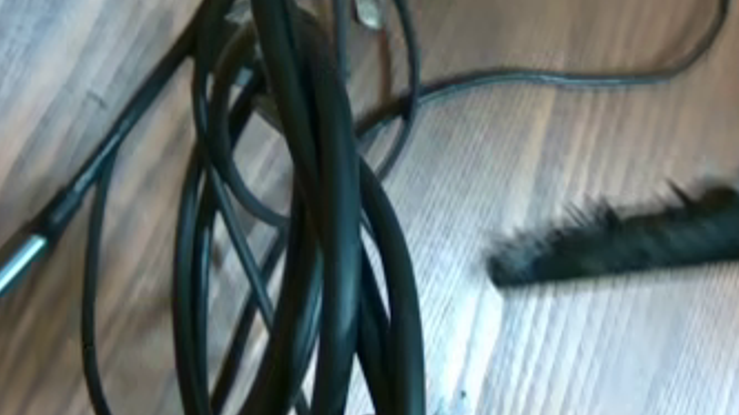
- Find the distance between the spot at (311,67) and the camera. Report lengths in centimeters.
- 9.4 cm
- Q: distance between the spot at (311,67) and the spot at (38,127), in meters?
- 0.139 m
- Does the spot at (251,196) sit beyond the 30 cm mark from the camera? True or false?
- False
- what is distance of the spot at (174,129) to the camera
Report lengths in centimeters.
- 22.1 cm
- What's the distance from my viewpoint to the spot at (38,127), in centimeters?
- 20.5 cm
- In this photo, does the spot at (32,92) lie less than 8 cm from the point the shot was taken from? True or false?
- False
